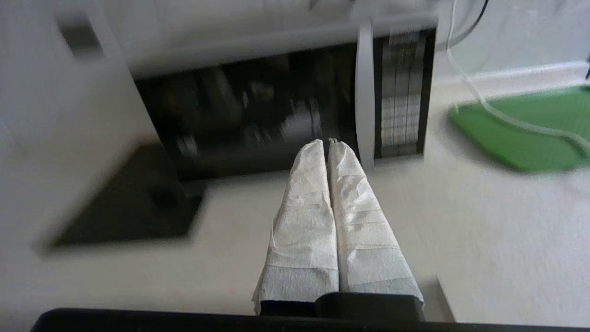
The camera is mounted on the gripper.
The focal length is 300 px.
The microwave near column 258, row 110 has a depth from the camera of 0.519 metres.
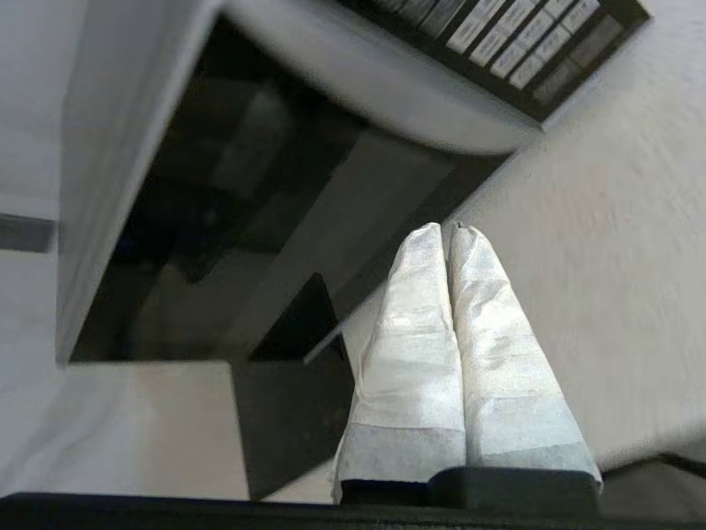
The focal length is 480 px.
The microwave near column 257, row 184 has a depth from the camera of 0.338 metres.
